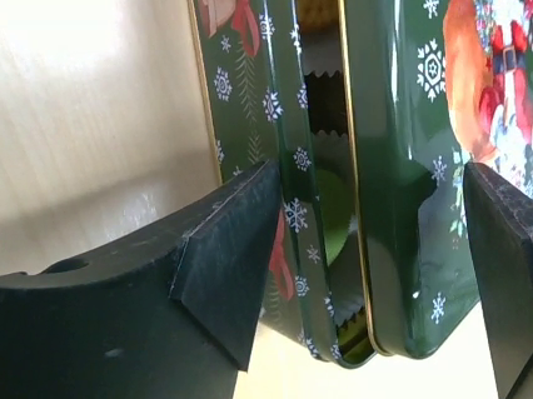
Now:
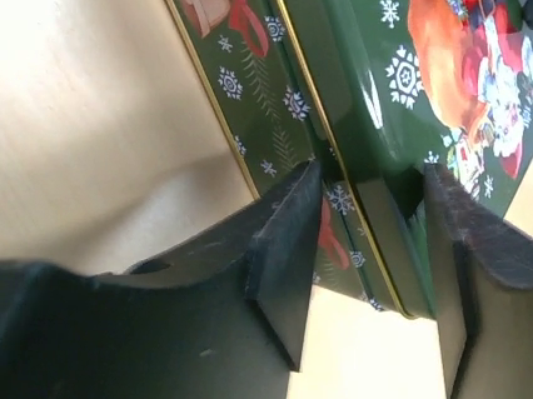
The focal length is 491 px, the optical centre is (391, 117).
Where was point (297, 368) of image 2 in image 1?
moved
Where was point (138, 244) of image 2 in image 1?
hidden
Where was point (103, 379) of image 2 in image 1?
on the gripper
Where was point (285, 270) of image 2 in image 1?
on the gripper
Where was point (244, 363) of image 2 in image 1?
on the gripper
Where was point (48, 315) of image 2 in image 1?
on the gripper
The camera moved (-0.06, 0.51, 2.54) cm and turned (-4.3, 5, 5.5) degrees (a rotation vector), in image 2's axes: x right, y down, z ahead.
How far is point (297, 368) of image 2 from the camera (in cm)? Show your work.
Match in image 1: it moved, so can't triangulate
Estimated depth: about 10.9 cm
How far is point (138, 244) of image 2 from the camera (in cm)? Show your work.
Match in image 1: hidden, so can't triangulate
Estimated depth: about 14.6 cm
